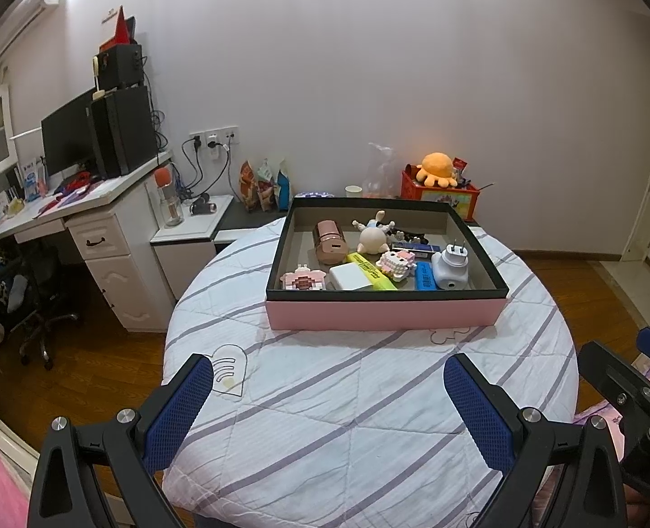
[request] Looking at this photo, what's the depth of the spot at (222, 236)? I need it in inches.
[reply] 43.0
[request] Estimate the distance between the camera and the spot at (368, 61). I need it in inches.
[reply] 38.4
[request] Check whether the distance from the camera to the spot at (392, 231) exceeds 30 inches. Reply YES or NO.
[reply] NO.
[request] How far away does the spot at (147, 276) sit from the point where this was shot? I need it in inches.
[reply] 39.8
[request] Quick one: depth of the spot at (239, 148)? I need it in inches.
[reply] 47.4
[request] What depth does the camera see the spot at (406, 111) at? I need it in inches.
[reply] 43.7
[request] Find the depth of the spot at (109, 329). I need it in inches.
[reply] 46.4
